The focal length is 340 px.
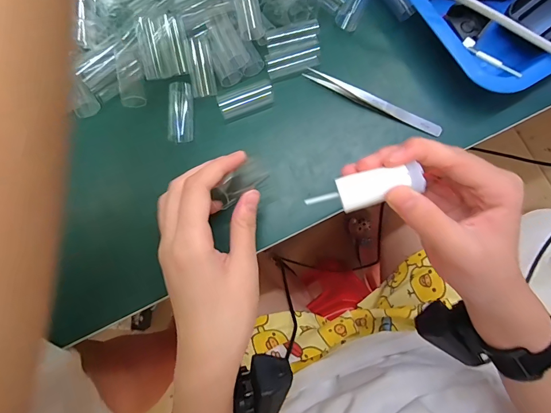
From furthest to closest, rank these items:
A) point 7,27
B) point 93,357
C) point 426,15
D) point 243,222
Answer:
1. point 93,357
2. point 426,15
3. point 243,222
4. point 7,27

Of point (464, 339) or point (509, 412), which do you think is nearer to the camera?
point (464, 339)

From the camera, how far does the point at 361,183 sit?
0.20 m

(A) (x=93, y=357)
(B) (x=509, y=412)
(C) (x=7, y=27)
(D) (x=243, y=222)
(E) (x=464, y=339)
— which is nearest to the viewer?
(C) (x=7, y=27)

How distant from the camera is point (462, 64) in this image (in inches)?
10.58

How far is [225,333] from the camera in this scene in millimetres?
223

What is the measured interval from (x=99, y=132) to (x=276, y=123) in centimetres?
15.1

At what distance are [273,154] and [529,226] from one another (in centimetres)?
114.1

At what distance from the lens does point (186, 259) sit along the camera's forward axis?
0.21 meters

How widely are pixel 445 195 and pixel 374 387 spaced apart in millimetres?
272

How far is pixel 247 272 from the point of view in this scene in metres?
0.24

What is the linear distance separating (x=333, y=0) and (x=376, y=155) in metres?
0.20

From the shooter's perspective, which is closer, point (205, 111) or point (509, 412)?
point (205, 111)

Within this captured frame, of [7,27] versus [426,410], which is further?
[426,410]

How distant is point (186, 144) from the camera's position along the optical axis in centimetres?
30.0

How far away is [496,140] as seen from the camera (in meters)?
1.07

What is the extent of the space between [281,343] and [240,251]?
11.63 inches

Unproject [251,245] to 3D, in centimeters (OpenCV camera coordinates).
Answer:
(-1.6, 2.6, 24.4)

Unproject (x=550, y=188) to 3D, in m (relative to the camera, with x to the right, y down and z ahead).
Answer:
(0.850, -0.060, 1.041)

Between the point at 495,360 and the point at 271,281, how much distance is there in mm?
358

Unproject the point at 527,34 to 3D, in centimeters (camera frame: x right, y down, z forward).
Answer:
(20.2, -13.8, 25.8)

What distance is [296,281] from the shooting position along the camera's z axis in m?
0.78

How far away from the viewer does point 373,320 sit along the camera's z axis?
50.7 centimetres
